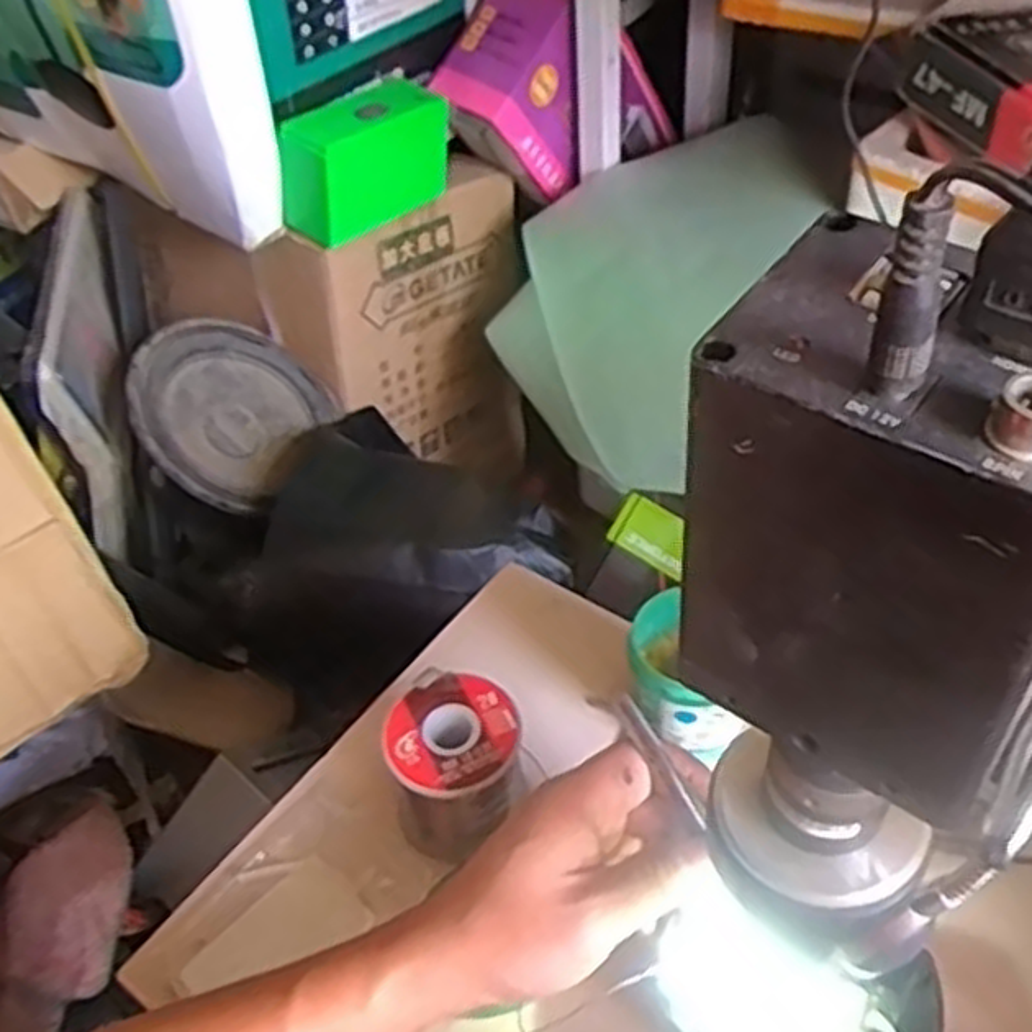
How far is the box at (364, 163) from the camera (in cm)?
98.0
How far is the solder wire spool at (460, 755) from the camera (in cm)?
50.5
